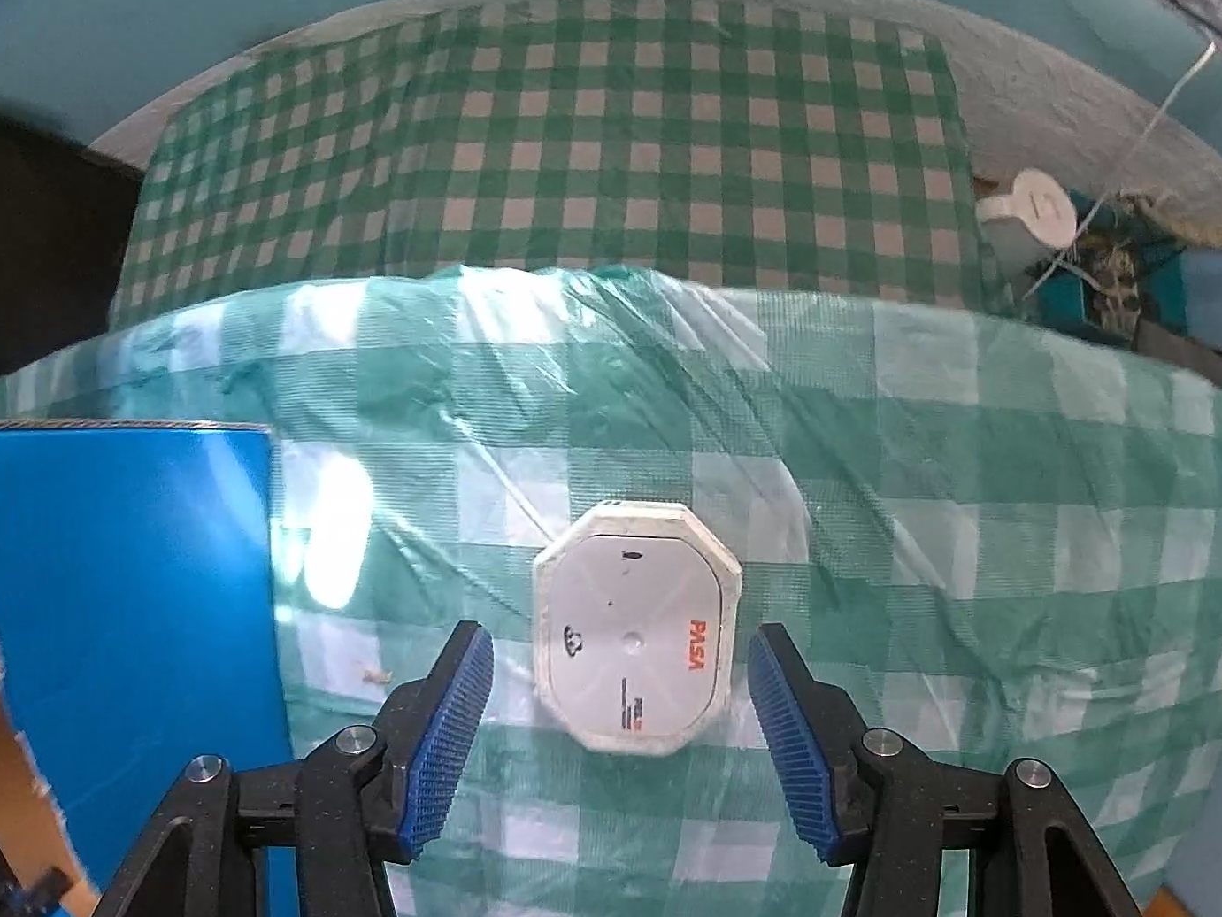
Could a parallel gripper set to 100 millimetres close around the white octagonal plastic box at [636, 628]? yes
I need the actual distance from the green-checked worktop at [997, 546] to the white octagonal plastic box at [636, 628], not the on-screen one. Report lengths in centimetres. 11.4 centimetres
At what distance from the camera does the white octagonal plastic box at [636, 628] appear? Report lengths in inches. 5.2 inches
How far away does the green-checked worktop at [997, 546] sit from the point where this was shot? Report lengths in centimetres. 13.9 centimetres
